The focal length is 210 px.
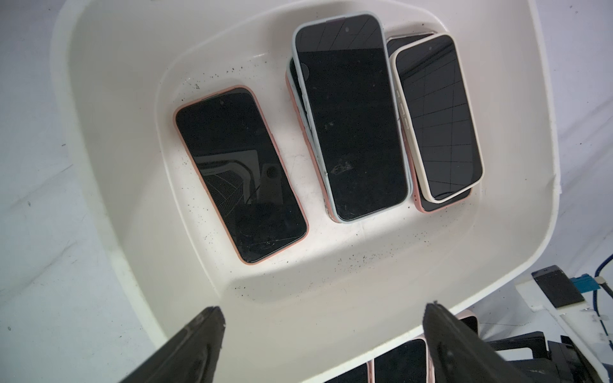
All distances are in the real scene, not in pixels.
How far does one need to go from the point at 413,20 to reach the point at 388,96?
0.380 feet

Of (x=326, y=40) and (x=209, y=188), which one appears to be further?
(x=209, y=188)

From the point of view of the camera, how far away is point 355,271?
9.68 inches

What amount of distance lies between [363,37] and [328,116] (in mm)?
64

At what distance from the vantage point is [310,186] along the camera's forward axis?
0.737 feet

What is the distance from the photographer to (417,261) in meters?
0.26

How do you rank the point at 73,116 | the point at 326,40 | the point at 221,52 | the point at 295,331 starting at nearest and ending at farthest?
1. the point at 73,116
2. the point at 326,40
3. the point at 221,52
4. the point at 295,331

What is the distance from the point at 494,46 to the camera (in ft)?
0.73

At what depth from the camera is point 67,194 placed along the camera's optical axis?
7.10 inches

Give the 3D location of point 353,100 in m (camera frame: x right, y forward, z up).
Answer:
(0.033, 0.175, 0.069)

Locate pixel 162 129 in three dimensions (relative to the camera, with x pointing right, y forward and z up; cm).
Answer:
(-13.3, 18.8, 5.1)

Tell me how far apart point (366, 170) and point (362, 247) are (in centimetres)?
9.8

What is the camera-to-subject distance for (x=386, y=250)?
253 millimetres

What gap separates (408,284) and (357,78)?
0.21 meters

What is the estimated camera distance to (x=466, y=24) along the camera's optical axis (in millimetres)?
229

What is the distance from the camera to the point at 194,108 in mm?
191

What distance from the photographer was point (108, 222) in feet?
0.39

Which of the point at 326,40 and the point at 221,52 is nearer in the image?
the point at 326,40

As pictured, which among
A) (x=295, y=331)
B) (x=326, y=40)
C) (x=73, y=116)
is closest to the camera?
(x=73, y=116)

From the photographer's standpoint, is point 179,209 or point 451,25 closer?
point 179,209

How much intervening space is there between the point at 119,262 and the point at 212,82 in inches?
5.88

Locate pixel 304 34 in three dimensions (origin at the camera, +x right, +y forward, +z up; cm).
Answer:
(-0.7, 15.9, 10.9)

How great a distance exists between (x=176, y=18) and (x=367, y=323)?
0.28 m
